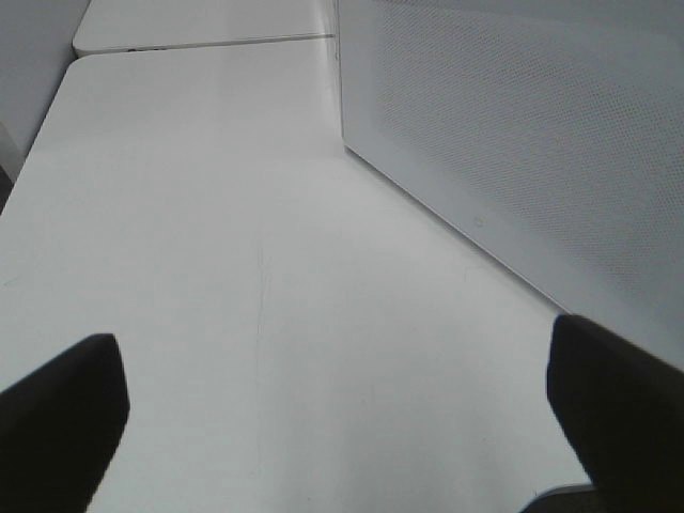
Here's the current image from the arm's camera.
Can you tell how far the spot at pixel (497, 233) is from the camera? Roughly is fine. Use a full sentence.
The depth at the spot at pixel (497, 233) is 17 inches.
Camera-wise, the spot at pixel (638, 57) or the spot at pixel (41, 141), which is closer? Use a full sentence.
Checking the spot at pixel (638, 57) against the spot at pixel (41, 141), the one with less depth is the spot at pixel (638, 57).
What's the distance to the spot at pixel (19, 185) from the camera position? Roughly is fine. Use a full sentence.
The spot at pixel (19, 185) lies at roughly 22 inches from the camera.
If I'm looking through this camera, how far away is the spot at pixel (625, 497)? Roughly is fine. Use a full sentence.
The estimated depth of the spot at pixel (625, 497) from the camera is 4 inches.
